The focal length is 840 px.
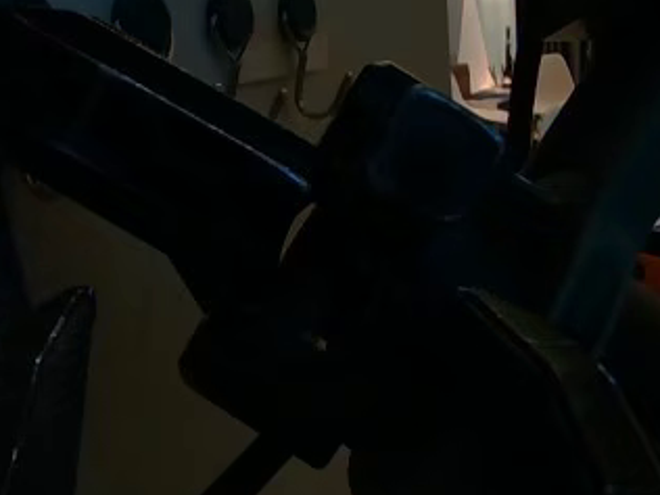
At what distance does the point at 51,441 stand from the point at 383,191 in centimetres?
6.1

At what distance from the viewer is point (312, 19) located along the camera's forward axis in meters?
0.274

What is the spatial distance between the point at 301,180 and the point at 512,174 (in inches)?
1.22

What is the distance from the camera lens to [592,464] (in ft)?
0.259

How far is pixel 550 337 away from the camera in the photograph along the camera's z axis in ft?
0.309

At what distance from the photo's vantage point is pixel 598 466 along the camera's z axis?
3.09 inches

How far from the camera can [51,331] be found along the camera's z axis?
0.305 feet

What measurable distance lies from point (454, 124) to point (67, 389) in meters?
0.066

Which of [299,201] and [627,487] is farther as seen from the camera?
[299,201]

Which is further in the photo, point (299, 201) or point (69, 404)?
point (299, 201)

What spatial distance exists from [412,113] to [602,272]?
1.34 inches

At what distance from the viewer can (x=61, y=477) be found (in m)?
0.089

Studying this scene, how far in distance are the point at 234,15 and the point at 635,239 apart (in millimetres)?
145

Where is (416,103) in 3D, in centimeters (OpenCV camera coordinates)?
(1.2, -2.1, 12.3)

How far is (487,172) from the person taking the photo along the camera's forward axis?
0.413ft

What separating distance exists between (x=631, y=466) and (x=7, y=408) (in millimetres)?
58

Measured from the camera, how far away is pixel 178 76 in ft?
0.421

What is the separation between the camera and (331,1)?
0.289 m

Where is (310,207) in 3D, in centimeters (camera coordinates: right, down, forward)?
(-0.3, -0.6, 12.8)

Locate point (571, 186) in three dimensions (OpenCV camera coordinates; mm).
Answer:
(36, -9, 131)
